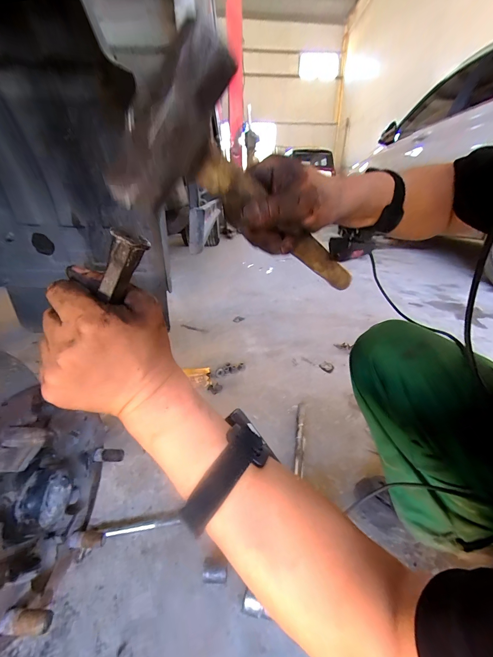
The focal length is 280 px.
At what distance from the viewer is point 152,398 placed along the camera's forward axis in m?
0.22

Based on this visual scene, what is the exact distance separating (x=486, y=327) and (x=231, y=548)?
61.36 inches

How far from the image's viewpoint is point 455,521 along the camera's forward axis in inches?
17.57

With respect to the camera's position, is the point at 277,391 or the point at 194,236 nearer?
the point at 194,236

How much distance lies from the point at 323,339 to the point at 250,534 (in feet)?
3.67

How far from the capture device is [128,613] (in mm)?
435

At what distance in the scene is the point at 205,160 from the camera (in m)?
0.19

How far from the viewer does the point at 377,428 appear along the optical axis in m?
0.45

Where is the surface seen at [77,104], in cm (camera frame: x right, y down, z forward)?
(-26.8, -35.3, 44.5)

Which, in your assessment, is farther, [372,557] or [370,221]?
[370,221]

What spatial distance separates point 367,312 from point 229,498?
140.8 centimetres

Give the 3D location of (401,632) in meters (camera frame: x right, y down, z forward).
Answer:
(0.077, 0.152, 0.141)

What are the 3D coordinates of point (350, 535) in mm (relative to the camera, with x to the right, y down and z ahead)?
(67, 134, 183)

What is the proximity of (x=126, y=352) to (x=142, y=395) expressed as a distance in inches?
1.52

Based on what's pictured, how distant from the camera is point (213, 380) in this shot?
936mm

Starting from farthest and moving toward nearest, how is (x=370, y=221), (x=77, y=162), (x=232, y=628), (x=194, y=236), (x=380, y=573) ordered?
(x=194, y=236), (x=77, y=162), (x=232, y=628), (x=370, y=221), (x=380, y=573)

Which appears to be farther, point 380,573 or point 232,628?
point 232,628

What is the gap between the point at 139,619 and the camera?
0.43m

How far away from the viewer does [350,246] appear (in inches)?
14.15

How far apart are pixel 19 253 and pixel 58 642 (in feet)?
2.23

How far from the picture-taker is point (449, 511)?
17.86 inches

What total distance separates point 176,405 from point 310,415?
667 mm

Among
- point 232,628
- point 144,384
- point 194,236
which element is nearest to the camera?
point 144,384
